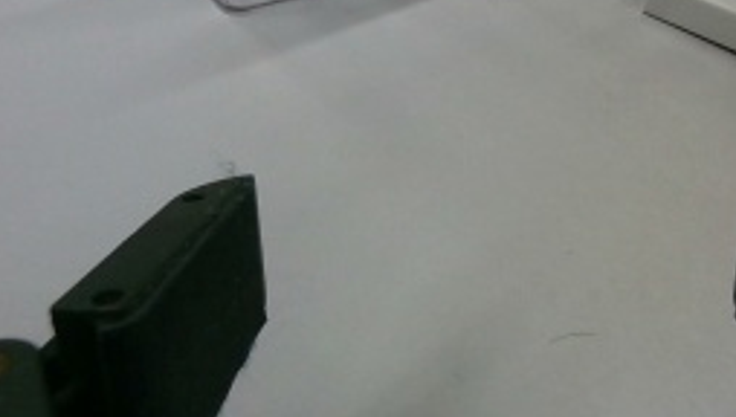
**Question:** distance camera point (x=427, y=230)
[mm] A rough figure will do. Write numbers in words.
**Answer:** one hundred ninety-eight millimetres

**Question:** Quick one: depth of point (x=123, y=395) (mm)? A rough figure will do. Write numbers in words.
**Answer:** sixty-eight millimetres

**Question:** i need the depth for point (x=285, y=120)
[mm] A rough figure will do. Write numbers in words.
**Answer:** two hundred twenty-four millimetres

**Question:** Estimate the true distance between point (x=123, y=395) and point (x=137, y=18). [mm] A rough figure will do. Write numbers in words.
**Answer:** two hundred fifteen millimetres

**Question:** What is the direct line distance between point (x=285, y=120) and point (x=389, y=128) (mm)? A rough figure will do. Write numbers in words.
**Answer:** thirty-seven millimetres

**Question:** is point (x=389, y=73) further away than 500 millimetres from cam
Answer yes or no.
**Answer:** no

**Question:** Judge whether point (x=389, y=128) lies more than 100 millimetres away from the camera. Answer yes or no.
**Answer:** yes

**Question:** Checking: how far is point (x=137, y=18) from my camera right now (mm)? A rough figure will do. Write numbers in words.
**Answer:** two hundred fifty-two millimetres

